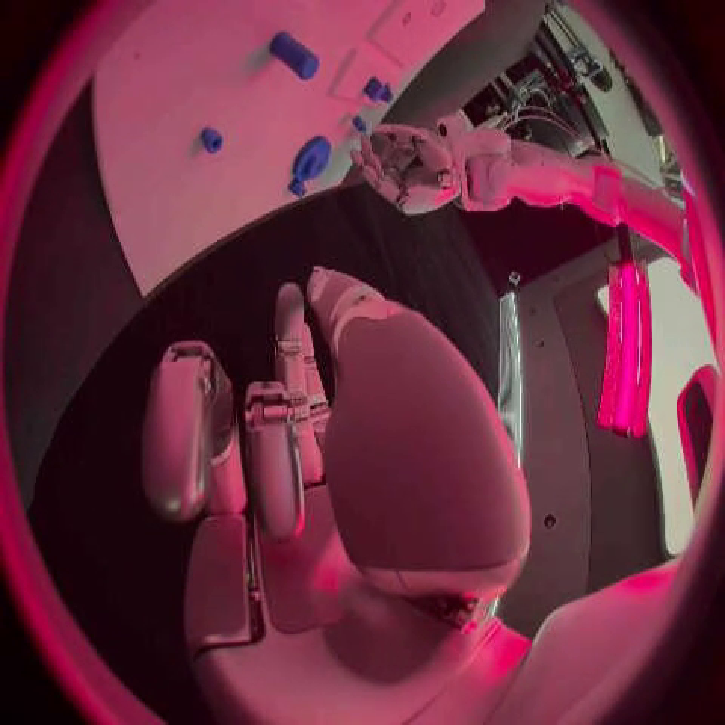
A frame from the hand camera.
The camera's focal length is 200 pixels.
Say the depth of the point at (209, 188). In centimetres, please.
13.3 centimetres.
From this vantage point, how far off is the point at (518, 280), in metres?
2.194 metres.
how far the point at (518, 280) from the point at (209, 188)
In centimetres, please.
324.0 centimetres.
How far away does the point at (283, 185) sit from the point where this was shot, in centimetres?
23.1 centimetres.
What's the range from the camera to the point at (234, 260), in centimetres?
23.9 centimetres.
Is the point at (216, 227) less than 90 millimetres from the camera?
No.
